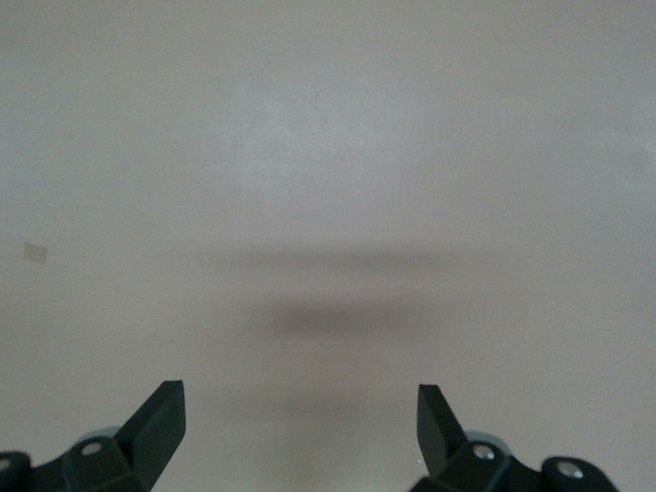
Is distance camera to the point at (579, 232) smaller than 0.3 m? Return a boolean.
False

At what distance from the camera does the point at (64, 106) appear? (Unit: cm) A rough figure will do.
About 51 cm.

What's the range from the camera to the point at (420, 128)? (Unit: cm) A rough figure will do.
About 52 cm.

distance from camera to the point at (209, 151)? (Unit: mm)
About 522 mm.

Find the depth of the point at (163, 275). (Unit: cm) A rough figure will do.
About 54 cm.

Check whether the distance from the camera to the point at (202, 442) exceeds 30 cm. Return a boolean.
True

